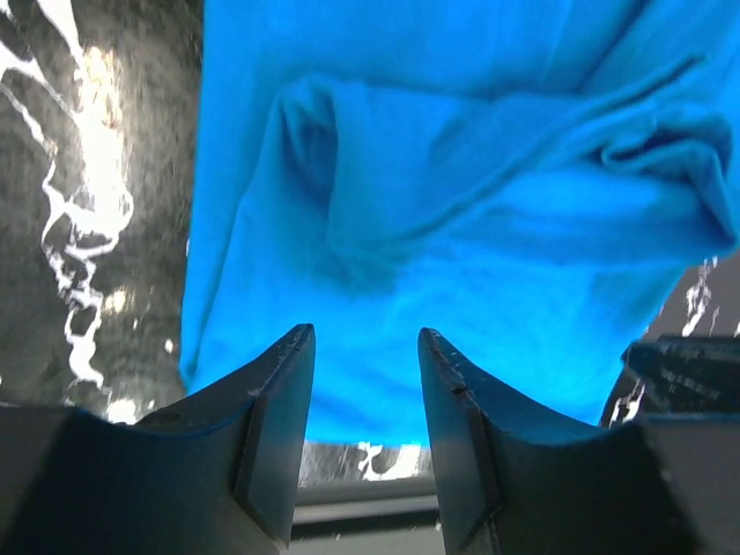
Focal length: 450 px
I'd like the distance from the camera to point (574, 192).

17.5 centimeters

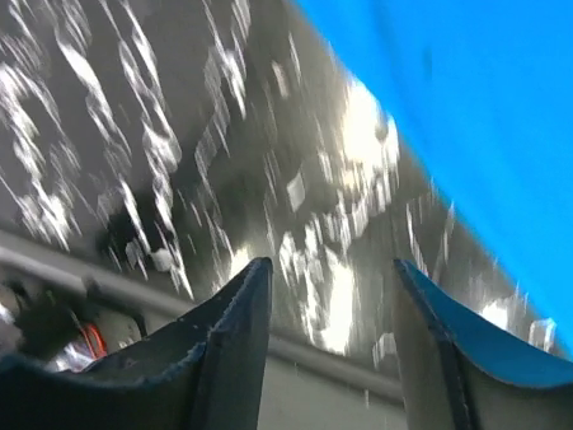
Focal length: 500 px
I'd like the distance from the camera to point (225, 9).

28.1 centimeters

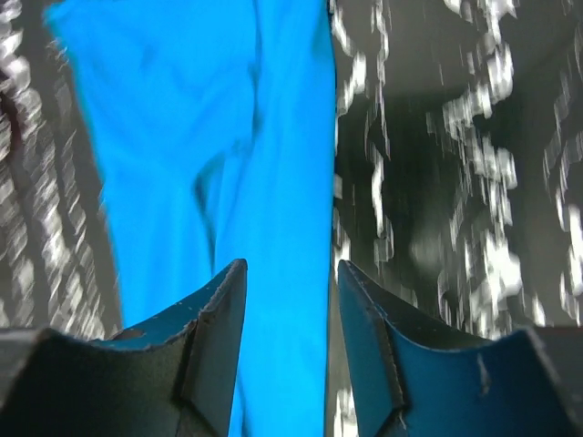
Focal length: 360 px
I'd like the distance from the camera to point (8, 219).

41.3 centimeters

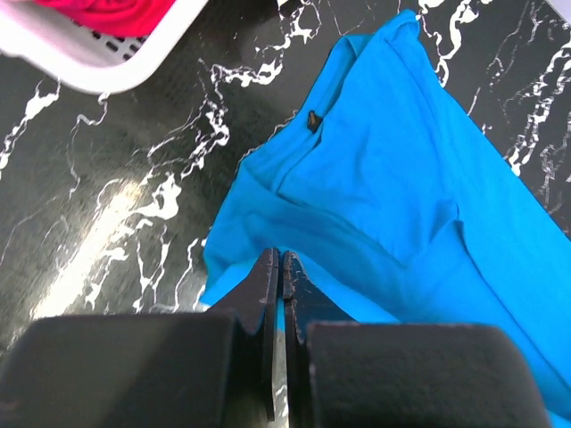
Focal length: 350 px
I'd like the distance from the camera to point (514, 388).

2.9 centimeters

